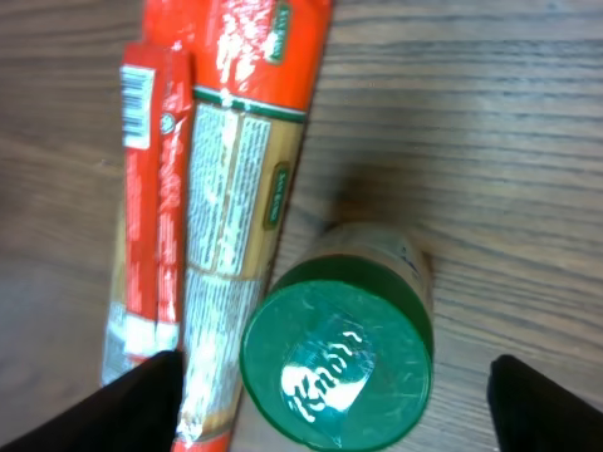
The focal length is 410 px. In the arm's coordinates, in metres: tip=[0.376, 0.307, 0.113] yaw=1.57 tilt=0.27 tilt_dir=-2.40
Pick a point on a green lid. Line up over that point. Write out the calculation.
Green lid: pixel (336, 355)
Where the gripper would land: (358, 311)
Offset right in the image ~ -0.007 m
Offset up in the image ~ -0.016 m
Image right, in the arm's axes = (cos(yaw), sin(yaw)) = (cos(1.57), sin(1.57)) = (0.001, 1.000)
Image up, in the arm's axes = (-sin(yaw), cos(yaw)) = (-1.000, 0.001)
Move = offset right * image right + offset up * image up = -0.007 * (0.001, 1.000) + (-0.016) * (-1.000, 0.001) = (0.016, -0.007) m
New position = tip + move = (0.376, 0.307) + (0.016, -0.007) = (0.392, 0.300) m
Distance to move = sqrt(0.016**2 + (-0.007)**2) = 0.017 m
Already lined up (within 0.02 m)? 0.017 < 0.02, so yes
